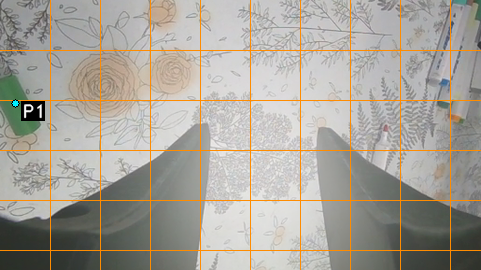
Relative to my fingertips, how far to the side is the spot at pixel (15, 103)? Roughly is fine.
13 cm to the left
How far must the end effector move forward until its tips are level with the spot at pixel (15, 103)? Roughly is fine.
4 cm
